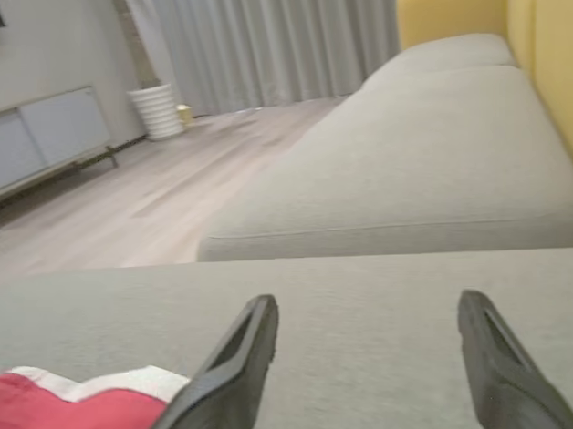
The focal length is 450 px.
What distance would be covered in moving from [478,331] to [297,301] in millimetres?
274

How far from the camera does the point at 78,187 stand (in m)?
2.819

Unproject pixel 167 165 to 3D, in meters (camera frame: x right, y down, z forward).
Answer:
(-0.677, -0.275, 2.823)

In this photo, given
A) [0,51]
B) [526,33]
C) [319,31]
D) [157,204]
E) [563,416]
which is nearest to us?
[563,416]

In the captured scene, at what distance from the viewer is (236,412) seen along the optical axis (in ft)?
0.261

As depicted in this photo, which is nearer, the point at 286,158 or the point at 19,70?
the point at 286,158

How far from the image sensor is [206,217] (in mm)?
1814

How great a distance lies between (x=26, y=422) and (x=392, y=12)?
3730 mm

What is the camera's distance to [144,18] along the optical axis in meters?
3.980

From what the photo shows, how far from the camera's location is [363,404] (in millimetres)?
230

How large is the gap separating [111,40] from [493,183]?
11.786 feet

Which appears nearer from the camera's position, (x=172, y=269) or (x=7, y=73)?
(x=172, y=269)

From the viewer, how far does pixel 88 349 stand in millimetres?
369

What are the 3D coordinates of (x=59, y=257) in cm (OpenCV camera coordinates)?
(-81.9, 16.5, 178.6)

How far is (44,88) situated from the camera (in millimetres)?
3063

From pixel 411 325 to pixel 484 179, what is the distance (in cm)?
34.8

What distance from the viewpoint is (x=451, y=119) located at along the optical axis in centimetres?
81.1

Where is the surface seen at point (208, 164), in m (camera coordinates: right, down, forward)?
(-0.410, -0.262, 2.594)

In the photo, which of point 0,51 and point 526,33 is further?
point 0,51

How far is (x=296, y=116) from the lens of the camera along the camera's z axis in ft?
11.212

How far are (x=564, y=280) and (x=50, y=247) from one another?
196.9cm

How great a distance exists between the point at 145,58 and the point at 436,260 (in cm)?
360.2

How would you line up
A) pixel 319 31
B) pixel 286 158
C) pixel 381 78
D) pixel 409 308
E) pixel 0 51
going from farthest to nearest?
pixel 319 31
pixel 0 51
pixel 381 78
pixel 286 158
pixel 409 308
